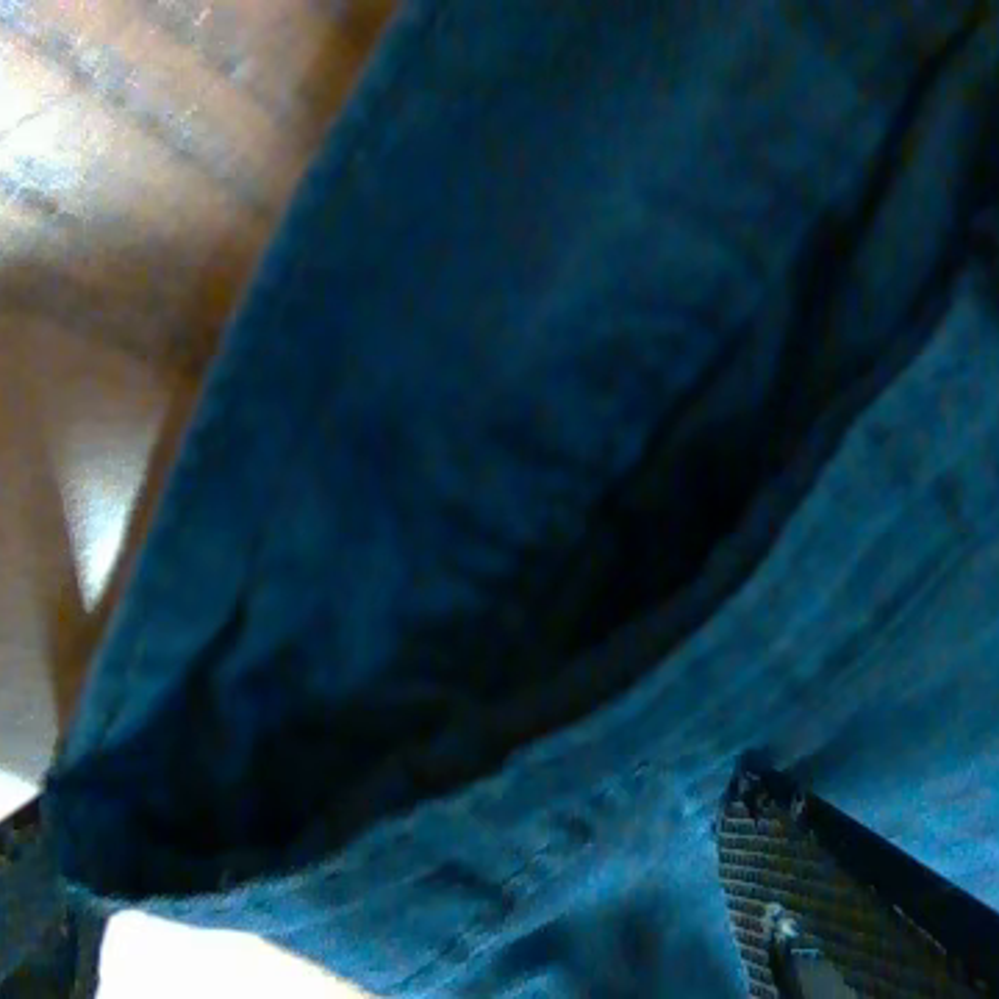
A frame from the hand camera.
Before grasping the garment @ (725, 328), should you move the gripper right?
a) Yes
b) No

a

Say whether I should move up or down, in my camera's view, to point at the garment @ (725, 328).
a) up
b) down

a

